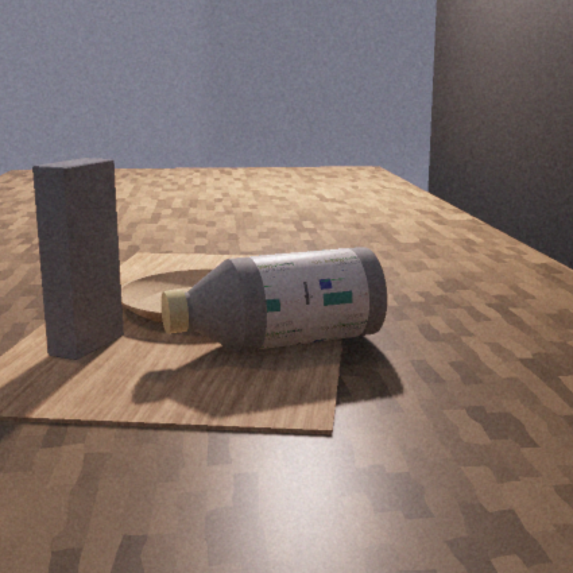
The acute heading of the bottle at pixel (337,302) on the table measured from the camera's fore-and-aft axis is 69 degrees.
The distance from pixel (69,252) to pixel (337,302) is 7.5 inches.
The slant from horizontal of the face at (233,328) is 77 degrees.
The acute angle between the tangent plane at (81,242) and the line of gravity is 0 degrees.
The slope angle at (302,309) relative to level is 86 degrees.
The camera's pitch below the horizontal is 15 degrees.
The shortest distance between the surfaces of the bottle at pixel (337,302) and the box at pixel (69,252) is 1.8 inches.
